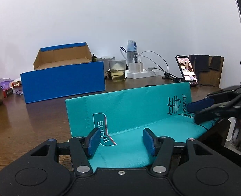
Tell me how far into the scene the teal shopping bag seen at <136, 110> sits, measured from the camera. 18.5 cm
I want the one farther from the camera, point <37, 16> or the brown wooden table seen at <23, 125>. Point <37, 16>
What distance separates point <81, 75> from the camera? 40.9 cm
i need the depth for point <32, 120> 24.3 cm
Of point <203, 24> and point <224, 93>, which lies nearer to the camera? Point <224, 93>
the camera and point <65, 8> more than 100 cm apart? No
Straight-line distance, the brown wooden table seen at <23, 125> to the teal shopping bag seen at <136, 110>? 23.9 cm
